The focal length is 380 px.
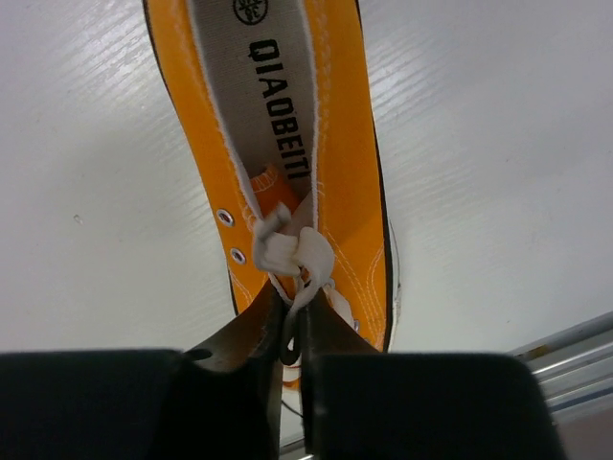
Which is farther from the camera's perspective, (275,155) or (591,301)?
(591,301)

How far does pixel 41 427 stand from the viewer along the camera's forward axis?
1.18 inches

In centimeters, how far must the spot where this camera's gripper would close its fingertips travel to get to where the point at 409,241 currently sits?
8.8

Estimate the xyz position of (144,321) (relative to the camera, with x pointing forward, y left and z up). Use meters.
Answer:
(0.225, 0.098, -0.053)

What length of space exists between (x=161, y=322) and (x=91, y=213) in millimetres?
79

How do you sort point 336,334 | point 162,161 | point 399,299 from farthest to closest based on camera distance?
1. point 399,299
2. point 162,161
3. point 336,334

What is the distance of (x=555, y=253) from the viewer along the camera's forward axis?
0.740ft

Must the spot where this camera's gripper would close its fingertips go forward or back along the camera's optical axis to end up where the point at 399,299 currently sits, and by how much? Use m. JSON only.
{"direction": "forward", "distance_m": 0.084}

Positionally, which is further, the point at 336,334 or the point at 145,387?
the point at 336,334

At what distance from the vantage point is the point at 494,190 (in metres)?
0.20

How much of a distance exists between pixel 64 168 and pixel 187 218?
57 millimetres

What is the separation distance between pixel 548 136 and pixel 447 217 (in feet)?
0.20

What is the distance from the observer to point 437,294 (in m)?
0.24

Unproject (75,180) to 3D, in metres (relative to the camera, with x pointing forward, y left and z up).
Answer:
(0.171, 0.107, 0.024)

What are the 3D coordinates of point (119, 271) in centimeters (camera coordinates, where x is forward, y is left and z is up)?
(20.3, 10.2, -2.1)

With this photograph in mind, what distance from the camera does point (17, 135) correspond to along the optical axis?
15.8 centimetres

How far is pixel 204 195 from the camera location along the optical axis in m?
0.18

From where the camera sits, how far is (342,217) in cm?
12.9

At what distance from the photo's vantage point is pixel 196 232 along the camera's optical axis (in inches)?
7.60

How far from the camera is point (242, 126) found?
0.404ft

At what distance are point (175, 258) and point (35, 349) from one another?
11.6 cm

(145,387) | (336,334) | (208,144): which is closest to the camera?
(145,387)

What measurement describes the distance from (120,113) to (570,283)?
27.4 cm

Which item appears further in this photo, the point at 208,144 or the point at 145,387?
the point at 208,144

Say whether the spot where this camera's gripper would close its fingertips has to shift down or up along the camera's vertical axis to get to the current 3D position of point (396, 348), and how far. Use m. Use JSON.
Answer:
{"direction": "down", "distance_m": 0.060}

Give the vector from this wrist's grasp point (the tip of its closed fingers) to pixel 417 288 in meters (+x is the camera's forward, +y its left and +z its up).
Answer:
(0.082, -0.072, -0.015)

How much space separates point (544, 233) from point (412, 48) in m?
0.14
